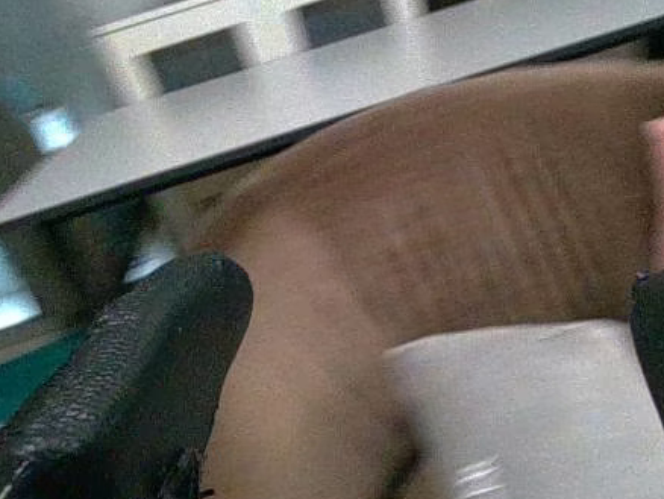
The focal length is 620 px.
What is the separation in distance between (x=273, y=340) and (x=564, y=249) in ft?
1.193

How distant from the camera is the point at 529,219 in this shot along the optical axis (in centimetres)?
71.9

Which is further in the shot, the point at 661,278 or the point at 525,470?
the point at 525,470

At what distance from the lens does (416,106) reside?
767mm

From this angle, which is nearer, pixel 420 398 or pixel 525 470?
pixel 525 470

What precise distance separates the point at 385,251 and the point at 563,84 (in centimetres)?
31.2

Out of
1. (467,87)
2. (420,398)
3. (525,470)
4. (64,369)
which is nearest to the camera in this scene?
(64,369)

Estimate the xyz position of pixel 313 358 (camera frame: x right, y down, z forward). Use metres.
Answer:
(-0.018, 0.109, 0.622)

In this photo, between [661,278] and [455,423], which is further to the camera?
[455,423]

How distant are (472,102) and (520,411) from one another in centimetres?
40.6

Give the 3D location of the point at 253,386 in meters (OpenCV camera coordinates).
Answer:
(-0.068, 0.122, 0.561)

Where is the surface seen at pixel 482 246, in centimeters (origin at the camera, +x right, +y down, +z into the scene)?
(17.8, -0.3, 71.5)

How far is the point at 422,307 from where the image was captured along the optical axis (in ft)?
2.299

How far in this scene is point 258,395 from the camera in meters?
0.558

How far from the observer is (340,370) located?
0.642 m

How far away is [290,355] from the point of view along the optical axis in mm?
604

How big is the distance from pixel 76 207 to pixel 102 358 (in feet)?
2.811

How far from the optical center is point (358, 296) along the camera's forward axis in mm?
680

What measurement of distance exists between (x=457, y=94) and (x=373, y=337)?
1.067 feet

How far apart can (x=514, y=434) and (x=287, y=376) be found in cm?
21.6

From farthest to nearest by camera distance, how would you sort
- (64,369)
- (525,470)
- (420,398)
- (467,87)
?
(467,87), (420,398), (525,470), (64,369)

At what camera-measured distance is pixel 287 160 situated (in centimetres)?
75.1

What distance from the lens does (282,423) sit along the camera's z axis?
0.560m
